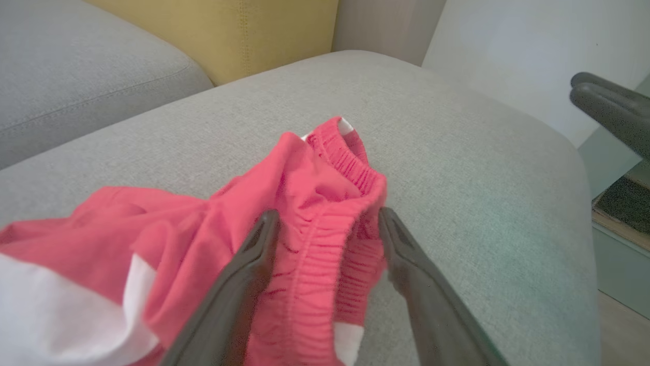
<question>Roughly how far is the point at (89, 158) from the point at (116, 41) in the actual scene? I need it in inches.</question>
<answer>My estimate is 14 in.</answer>
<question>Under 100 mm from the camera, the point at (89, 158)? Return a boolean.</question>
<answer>False</answer>
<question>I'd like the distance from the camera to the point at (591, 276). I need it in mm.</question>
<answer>The depth is 212 mm.</answer>
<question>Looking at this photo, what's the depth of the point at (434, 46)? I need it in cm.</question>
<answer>Estimated at 73 cm.</answer>
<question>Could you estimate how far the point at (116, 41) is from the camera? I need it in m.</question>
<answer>I'd estimate 0.44 m.</answer>
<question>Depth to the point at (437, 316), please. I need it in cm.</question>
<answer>6 cm.</answer>
